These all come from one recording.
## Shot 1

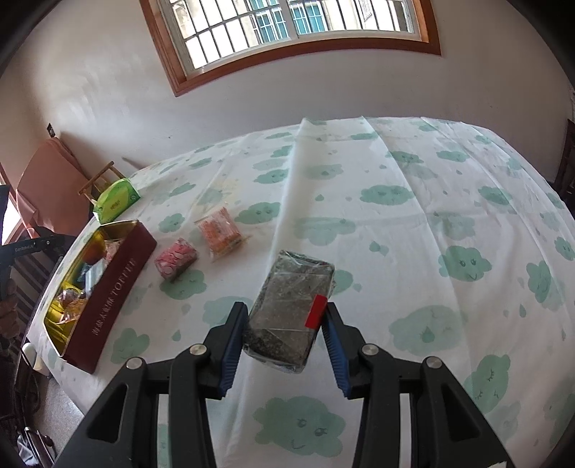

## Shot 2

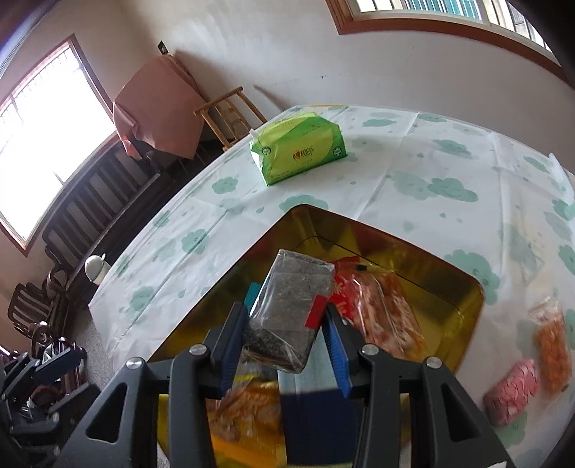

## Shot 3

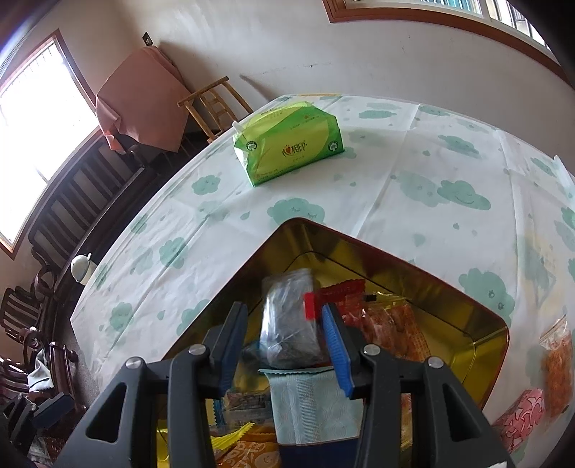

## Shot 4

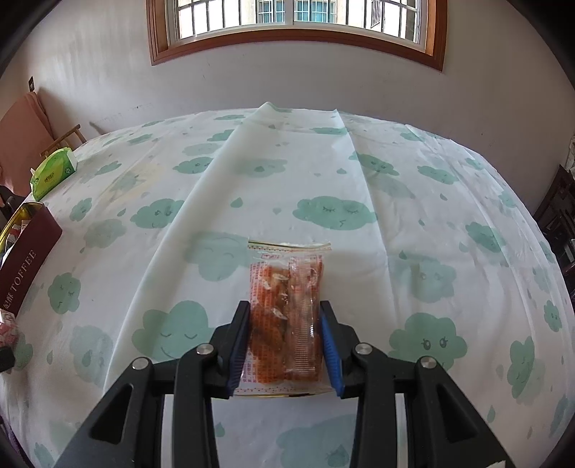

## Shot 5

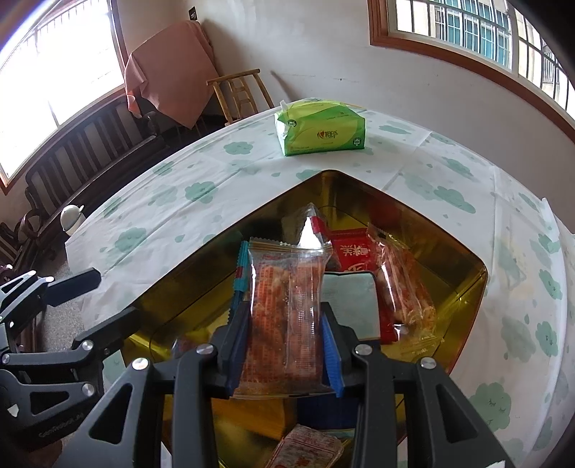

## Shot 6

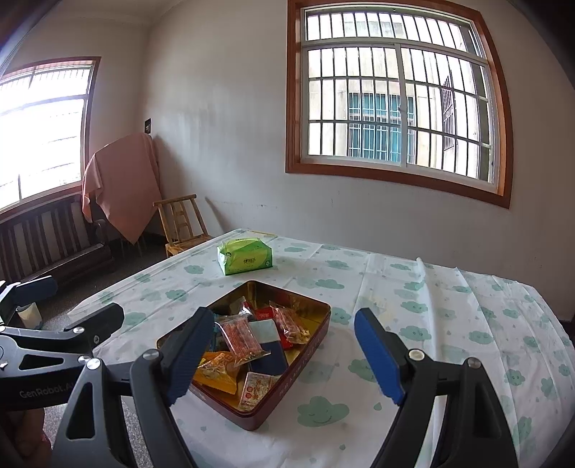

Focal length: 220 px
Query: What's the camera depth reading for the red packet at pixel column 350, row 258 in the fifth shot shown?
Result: 176 millimetres.
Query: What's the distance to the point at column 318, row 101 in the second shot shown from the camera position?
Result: 1137 millimetres.
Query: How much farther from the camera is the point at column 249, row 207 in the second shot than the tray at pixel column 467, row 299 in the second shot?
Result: 196 millimetres.
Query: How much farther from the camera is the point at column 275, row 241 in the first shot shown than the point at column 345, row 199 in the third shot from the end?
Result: 43 millimetres.
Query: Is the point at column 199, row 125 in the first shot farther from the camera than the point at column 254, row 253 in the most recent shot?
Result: Yes.
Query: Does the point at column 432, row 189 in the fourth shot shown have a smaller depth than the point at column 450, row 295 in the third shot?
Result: No.
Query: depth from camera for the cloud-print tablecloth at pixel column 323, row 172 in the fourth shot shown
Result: 230 millimetres.
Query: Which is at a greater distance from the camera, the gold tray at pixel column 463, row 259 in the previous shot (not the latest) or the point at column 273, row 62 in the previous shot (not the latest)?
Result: The point at column 273, row 62 in the previous shot (not the latest).
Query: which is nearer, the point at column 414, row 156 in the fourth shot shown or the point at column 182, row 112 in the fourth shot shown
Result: The point at column 414, row 156 in the fourth shot shown.
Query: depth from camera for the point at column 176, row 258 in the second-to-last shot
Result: 218 millimetres.
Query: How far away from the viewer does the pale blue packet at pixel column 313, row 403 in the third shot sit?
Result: 103 millimetres.
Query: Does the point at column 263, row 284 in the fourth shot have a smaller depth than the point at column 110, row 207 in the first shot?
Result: Yes.
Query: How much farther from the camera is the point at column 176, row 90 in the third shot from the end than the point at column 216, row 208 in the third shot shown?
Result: 615 millimetres.
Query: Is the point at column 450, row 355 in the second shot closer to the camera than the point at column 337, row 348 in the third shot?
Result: No.
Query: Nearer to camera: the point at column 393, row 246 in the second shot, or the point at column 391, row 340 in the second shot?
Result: The point at column 391, row 340 in the second shot.
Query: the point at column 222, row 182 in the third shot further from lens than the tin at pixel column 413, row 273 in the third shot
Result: Yes.
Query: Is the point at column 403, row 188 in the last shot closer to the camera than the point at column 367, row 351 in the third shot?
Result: No.
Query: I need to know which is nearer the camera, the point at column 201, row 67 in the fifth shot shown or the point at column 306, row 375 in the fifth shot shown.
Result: The point at column 306, row 375 in the fifth shot shown.
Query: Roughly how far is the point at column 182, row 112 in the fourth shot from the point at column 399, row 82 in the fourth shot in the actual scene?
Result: 1183 millimetres.
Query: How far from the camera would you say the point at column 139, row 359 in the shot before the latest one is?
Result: 64 millimetres.
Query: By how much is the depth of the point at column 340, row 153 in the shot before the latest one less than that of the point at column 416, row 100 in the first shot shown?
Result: 507 millimetres.
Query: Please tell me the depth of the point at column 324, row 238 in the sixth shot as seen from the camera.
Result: 1457 millimetres.
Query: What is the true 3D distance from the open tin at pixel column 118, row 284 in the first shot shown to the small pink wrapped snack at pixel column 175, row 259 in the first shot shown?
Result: 104 millimetres.
